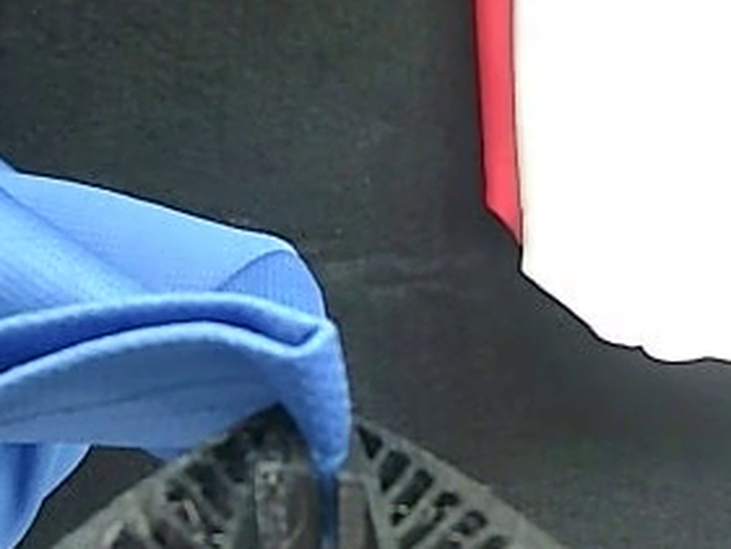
Q1. Estimate the distance that separates the surface at (362,469) and the surface at (664,245).
(A) 18.5 cm (B) 40.3 cm
A1. A

Q2. From the camera, how far is the surface at (620,227)?
(A) 29.1 cm (B) 14.3 cm (C) 3.5 cm (D) 7.0 cm
A2. A

Q3. please estimate depth for the surface at (214,105)
(A) 31.4 cm (B) 49.4 cm
A3. A

